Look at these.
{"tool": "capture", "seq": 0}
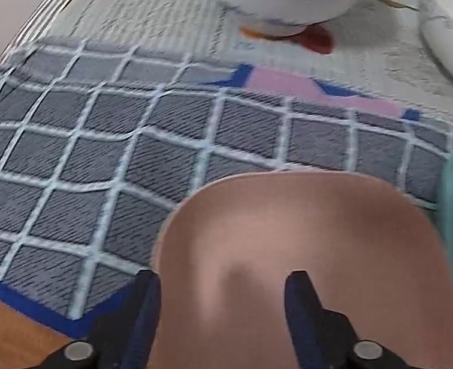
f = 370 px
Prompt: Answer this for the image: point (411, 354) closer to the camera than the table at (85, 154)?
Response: yes

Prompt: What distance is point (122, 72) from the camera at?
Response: Its depth is about 247 mm.

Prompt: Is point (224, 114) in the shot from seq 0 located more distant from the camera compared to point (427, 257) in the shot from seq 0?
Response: yes

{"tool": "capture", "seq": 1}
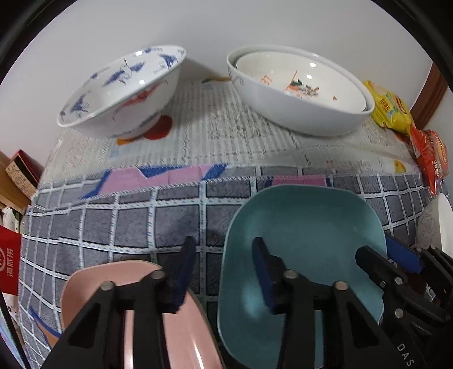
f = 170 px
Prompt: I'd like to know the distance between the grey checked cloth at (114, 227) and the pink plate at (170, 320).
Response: It's about 93 mm.

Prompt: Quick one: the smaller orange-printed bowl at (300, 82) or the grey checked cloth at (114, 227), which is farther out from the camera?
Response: I'd go with the smaller orange-printed bowl.

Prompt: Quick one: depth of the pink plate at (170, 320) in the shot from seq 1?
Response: 97 mm from the camera.

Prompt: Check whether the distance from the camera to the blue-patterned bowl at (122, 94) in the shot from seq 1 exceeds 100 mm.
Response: yes

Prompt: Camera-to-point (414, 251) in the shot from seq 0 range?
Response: The camera is 166 mm from point (414, 251) in the shot from seq 0.

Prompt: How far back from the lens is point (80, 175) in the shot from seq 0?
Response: I'd estimate 195 mm.

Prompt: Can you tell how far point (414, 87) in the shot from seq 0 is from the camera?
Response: 281 mm or so.

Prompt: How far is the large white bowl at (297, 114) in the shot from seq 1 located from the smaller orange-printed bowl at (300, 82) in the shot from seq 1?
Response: Approximately 150 mm.

